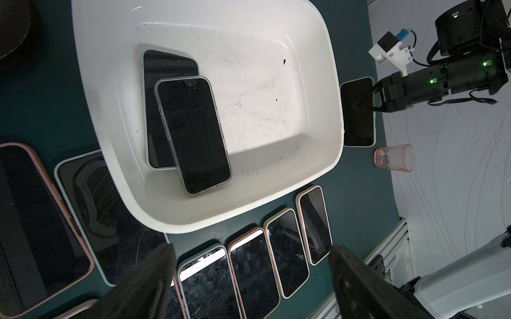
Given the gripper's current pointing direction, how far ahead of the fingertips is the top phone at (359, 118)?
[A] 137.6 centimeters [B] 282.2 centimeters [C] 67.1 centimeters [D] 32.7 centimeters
D
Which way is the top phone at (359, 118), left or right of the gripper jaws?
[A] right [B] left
A
